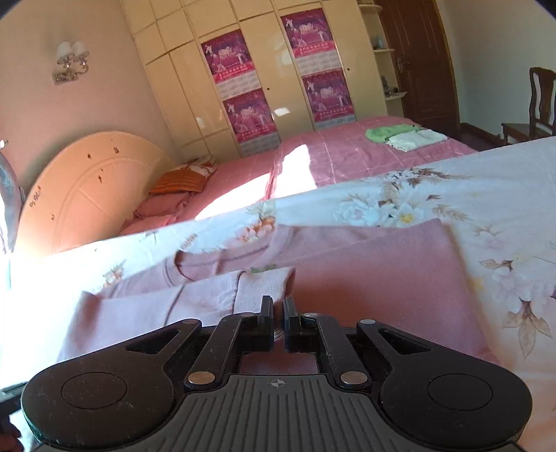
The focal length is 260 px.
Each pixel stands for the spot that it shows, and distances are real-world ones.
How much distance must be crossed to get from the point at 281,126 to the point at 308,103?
0.33m

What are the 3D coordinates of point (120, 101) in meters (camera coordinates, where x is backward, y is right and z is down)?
(-1.485, -1.209, -1.057)

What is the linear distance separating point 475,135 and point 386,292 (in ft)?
10.41

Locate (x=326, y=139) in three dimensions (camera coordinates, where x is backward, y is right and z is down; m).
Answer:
(-1.494, 0.286, -0.624)

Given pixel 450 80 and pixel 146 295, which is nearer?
pixel 146 295

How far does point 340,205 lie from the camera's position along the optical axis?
346 millimetres

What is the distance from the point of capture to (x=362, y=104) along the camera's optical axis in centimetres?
202.3

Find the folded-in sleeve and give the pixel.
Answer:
(268, 285)

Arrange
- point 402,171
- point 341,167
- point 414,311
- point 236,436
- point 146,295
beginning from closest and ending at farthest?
point 236,436, point 414,311, point 146,295, point 402,171, point 341,167

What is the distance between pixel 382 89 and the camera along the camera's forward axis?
1931 millimetres

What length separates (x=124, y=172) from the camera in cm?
144.0

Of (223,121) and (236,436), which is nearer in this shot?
(236,436)

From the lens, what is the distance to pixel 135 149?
5.161ft

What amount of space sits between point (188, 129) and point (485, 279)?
97.53 inches

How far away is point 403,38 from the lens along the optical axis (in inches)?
74.12

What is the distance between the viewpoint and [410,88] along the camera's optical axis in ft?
7.23

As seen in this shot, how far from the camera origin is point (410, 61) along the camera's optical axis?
6.674 ft

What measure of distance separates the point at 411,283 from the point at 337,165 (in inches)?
37.58
